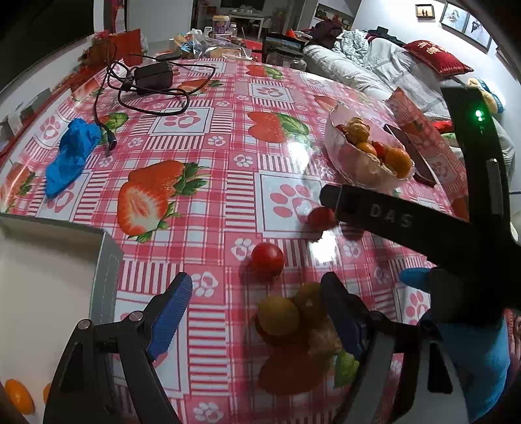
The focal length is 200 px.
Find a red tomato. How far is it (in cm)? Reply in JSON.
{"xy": [267, 260], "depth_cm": 12.8}
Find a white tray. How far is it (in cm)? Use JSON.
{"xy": [104, 261], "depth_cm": 9.7}
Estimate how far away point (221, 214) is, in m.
0.160
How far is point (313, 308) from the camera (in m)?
0.113
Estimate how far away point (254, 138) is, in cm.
21.6
